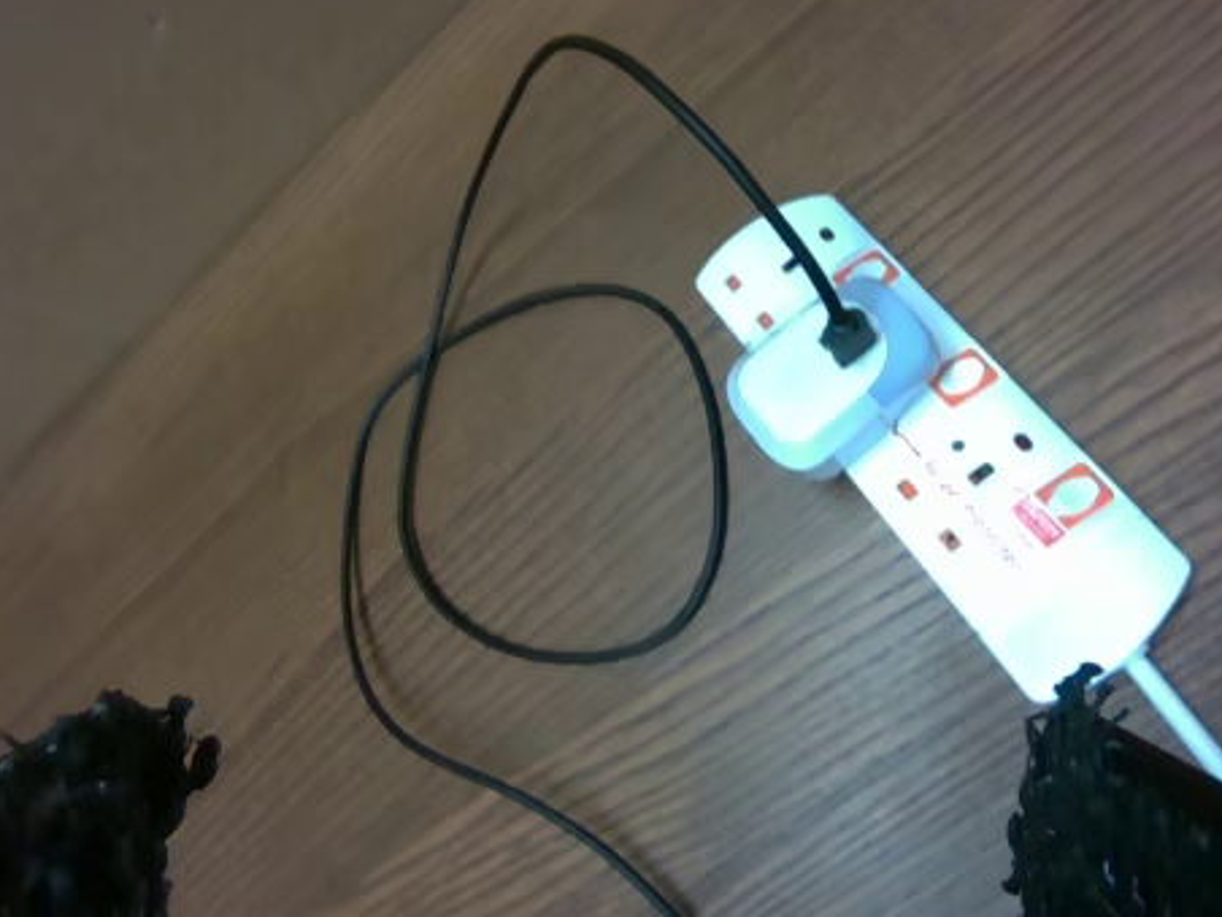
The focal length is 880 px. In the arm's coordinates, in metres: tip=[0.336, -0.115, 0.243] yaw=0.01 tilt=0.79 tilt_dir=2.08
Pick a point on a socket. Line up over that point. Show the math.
Socket: at (980, 504)
Where the gripper would land: (919, 677)
Gap right in the image ~ 0.027 m
Gap up in the image ~ 0.059 m
Image right, in the arm's axes = (cos(yaw), sin(yaw)) = (cos(0.01), sin(0.01)) = (1.000, 0.010)
Image up, in the arm's axes = (-sin(yaw), cos(yaw)) = (-0.010, 1.000)
Move = gap right * image right + gap up * image up = 0.027 * (1.000, 0.010) + 0.059 * (-0.010, 1.000) = (0.026, 0.059) m
Target = tip + move = (0.336, -0.115) + (0.026, 0.059) = (0.362, -0.056) m
Length of the move = sqrt(0.026**2 + 0.059**2) = 0.064 m
Lined up already (within 0.02 m)? 0.064 >= 0.02, so no
